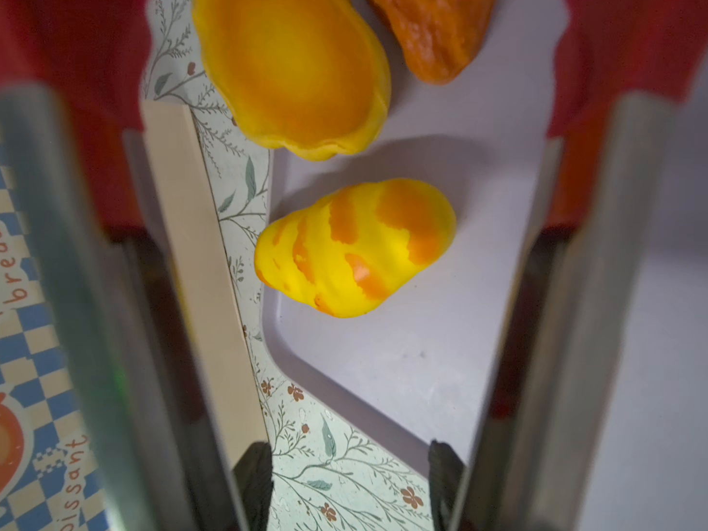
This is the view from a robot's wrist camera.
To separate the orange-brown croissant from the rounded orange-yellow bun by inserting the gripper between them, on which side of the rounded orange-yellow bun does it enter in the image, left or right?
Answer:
right
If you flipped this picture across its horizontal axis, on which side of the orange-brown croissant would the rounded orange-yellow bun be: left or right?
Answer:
left
